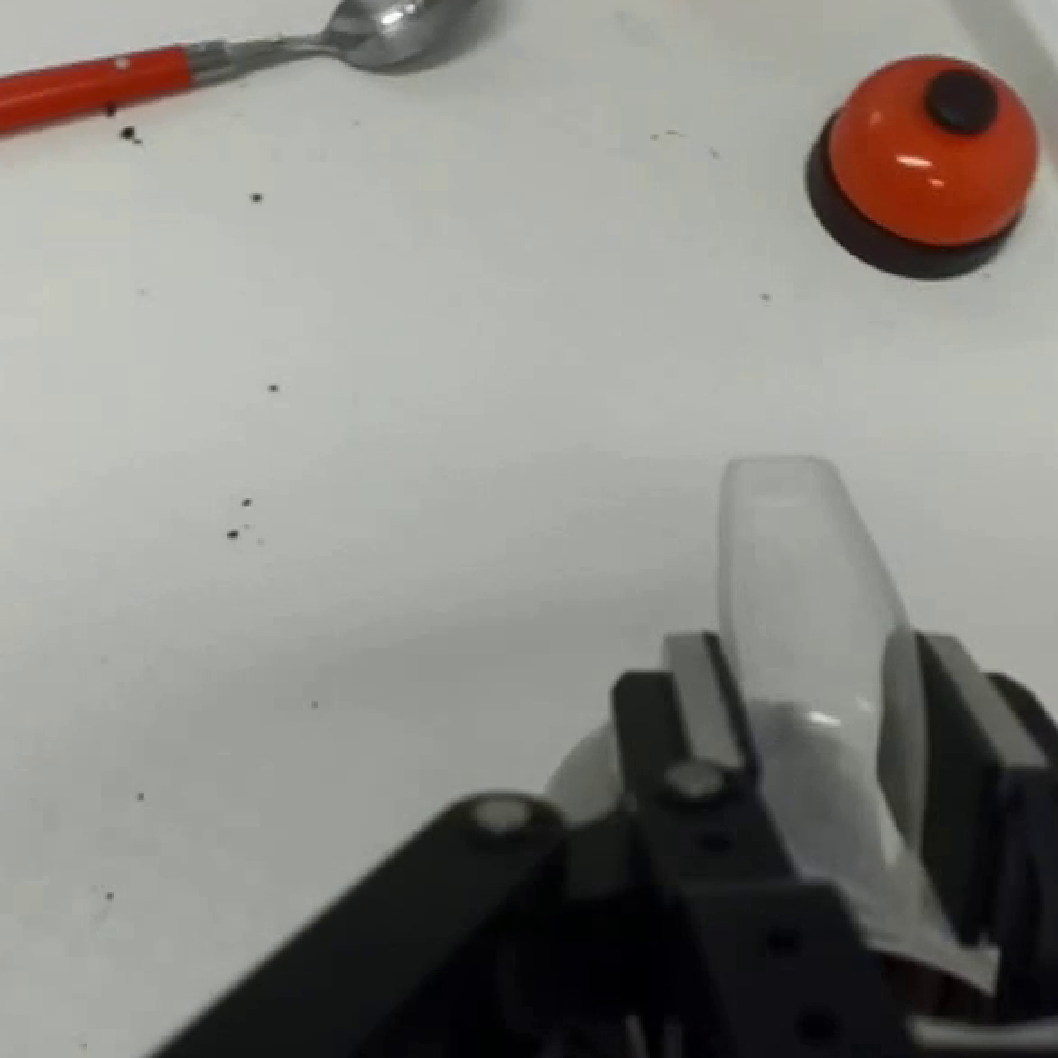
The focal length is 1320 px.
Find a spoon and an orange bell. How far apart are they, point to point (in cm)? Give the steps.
Spoon: pixel (407, 6), depth ≈ 42.5 cm
Orange bell: pixel (919, 168), depth ≈ 39.8 cm
Gap across the image ≈ 16.8 cm
Depth gap = 42.5 − 39.8 = 2.7 cm
Total distance = √(gap across the image² + depth gap²) = √(16.8² + 2.7²) = 17.0 cm
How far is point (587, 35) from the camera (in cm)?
44.9
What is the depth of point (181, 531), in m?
0.367
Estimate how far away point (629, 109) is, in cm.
43.8
